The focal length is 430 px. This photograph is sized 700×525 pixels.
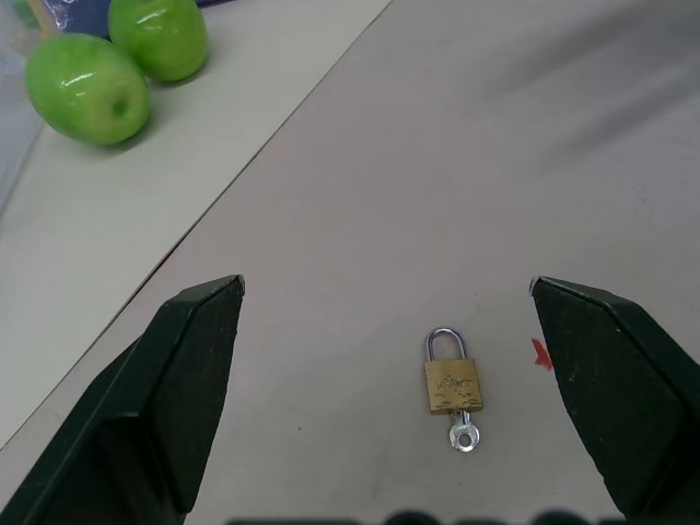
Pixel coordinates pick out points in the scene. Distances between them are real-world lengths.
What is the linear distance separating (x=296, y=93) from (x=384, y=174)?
0.112m

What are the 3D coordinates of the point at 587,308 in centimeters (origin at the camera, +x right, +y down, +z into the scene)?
(4.5, 0.8, 8.1)

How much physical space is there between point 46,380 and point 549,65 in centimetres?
37.5

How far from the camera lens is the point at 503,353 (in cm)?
19.3

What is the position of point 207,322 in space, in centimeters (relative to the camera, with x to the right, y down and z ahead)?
(-2.6, 1.0, 8.0)

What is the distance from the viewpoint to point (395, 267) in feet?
0.753

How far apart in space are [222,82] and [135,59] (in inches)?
2.79

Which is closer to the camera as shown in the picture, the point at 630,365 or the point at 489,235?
the point at 630,365

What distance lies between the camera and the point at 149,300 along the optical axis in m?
0.238

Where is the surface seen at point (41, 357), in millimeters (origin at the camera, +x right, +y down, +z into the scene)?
(-163, 47, 226)

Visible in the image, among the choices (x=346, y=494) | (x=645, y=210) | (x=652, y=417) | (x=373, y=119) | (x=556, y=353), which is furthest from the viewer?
(x=373, y=119)

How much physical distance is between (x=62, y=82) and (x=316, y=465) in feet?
0.956

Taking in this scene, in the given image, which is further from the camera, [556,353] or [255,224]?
[255,224]

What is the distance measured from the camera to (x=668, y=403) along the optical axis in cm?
6.1

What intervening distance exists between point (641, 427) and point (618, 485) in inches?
0.50

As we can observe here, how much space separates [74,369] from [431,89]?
0.288 metres

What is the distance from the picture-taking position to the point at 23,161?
0.319 m

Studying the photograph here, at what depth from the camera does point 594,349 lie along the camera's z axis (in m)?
0.079

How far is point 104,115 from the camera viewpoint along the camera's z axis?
11.81 inches

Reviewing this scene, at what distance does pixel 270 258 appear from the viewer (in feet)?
0.799

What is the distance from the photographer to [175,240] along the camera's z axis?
260 mm

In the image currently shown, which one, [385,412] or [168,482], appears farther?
[385,412]

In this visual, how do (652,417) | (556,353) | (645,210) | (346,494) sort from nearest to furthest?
(652,417) → (556,353) → (346,494) → (645,210)
